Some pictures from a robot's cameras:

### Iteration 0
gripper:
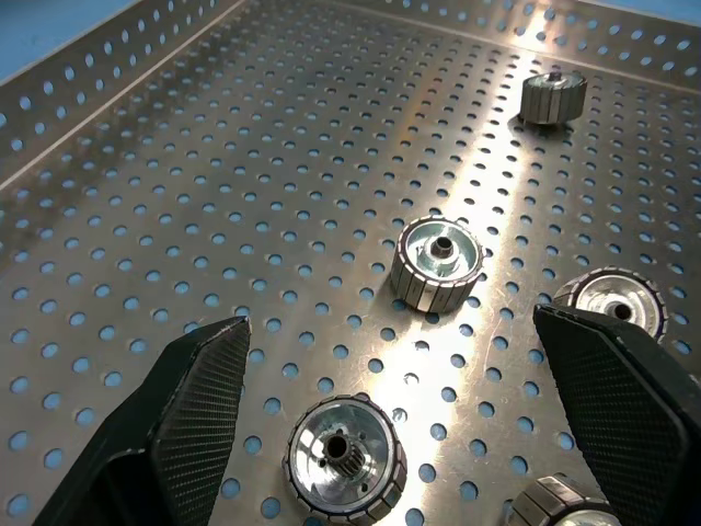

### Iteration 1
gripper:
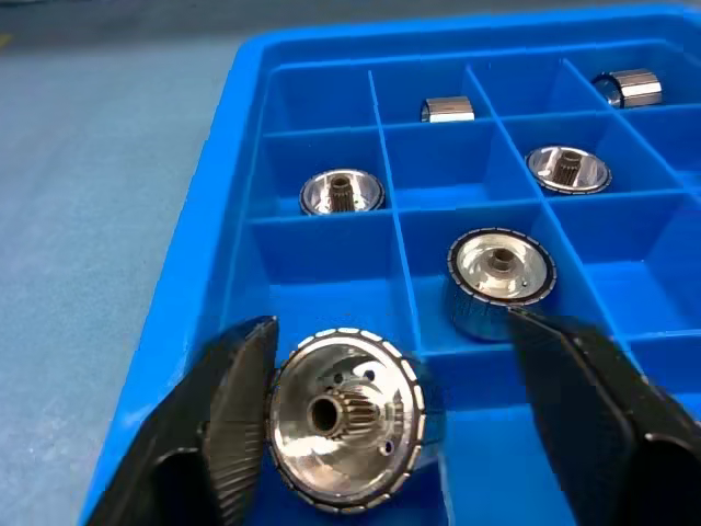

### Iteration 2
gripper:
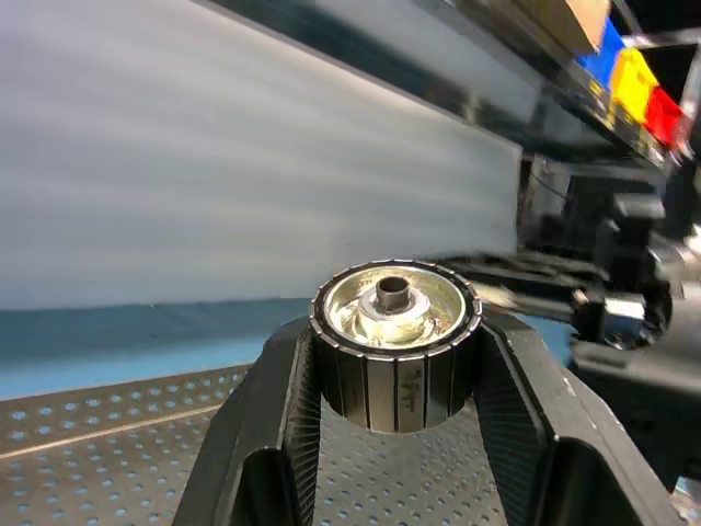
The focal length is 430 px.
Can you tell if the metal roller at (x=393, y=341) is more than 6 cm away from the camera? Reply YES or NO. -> YES
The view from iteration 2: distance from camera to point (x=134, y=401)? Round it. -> 38 cm
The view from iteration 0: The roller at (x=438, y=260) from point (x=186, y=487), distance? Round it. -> 13 cm
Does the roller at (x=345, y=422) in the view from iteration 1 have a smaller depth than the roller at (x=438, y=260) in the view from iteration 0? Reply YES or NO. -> YES
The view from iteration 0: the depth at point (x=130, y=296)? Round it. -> 18 cm
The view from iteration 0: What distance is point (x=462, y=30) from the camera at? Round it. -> 34 cm
